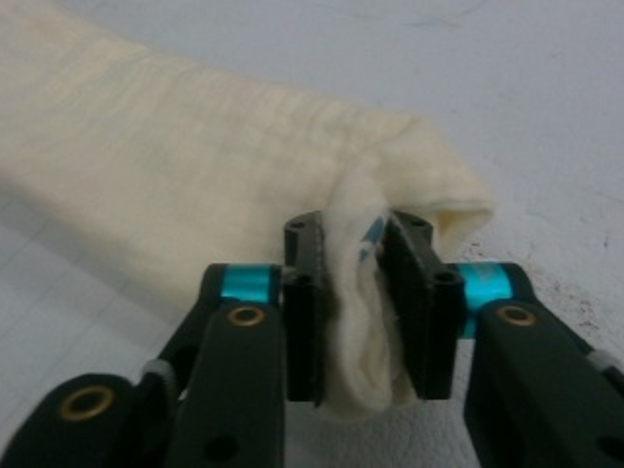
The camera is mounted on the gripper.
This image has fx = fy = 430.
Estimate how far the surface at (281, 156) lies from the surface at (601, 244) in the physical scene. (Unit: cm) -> 8.9 cm.
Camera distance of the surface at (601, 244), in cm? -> 11.4 cm.
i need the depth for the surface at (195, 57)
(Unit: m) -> 0.173 m.
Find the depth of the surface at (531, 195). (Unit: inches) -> 4.9 in.
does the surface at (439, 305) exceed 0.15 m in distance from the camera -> No.
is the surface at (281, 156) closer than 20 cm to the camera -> Yes.
